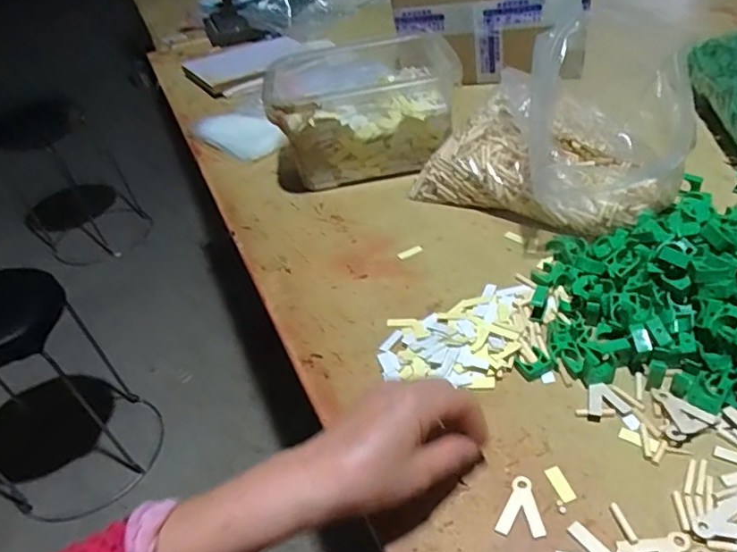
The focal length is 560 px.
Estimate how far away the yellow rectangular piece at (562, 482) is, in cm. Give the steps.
Edge pixels: (549, 467), (571, 502)
Real span ≈ 2.9 cm
Span in pixels = √((571 - 549)² + (502 - 467)²) = 41 px
Distance from the camera = focal length · real span / span in pixels = 560 · 2.9 / 41 = 39.6 cm
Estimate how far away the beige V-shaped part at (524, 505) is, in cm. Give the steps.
Edge pixels: (531, 481), (531, 536)
Real span ≈ 3.8 cm
Span in pixels = 536 - 481 = 55 px
Distance from the camera = focal length · real span / span in pixels = 560 · 3.8 / 55 = 38.7 cm
